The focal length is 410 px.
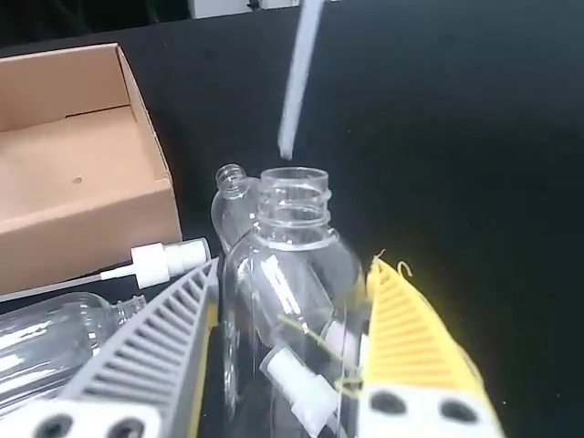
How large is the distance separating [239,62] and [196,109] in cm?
9.0

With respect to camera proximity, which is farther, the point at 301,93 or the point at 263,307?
the point at 301,93

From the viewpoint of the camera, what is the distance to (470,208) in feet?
0.974

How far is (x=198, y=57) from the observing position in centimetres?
42.4

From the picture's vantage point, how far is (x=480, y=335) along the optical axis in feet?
0.763

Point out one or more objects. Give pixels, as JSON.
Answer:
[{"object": "clear open-necked bottle", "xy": [289, 264]}]

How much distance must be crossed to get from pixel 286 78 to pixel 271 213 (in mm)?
315

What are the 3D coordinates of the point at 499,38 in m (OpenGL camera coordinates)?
(0.251, 0.200, -0.478)

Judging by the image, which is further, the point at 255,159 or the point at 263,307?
the point at 255,159

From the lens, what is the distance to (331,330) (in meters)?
0.112

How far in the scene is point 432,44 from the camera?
0.461 metres

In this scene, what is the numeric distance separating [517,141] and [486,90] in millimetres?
77

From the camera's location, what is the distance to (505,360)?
0.732 ft

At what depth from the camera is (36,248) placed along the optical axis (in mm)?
199

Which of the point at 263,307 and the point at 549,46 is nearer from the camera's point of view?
the point at 263,307

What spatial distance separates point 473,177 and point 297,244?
0.823 feet

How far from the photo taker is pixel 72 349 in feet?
0.600

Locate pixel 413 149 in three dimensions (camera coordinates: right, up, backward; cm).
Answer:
(10.8, 5.2, -33.8)
